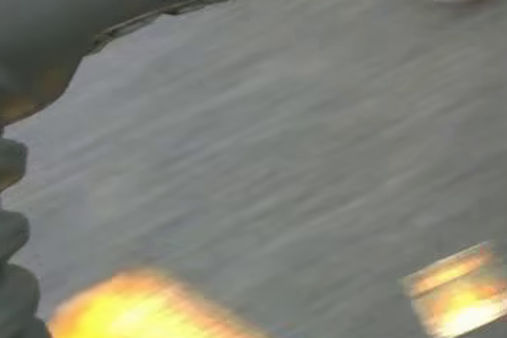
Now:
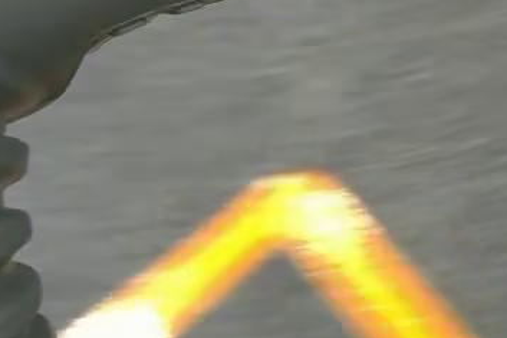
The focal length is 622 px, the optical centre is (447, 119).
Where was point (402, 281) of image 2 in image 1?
out of view
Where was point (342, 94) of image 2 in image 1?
[137, 187]
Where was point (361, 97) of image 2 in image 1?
[158, 184]
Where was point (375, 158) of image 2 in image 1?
[186, 241]
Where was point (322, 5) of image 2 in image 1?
[96, 105]
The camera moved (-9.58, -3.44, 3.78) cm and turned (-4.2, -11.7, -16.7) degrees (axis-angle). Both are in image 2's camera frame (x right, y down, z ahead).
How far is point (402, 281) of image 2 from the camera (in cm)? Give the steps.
Same point in image 1: out of view, so can't triangulate
Estimated depth ≈ 74.4 cm
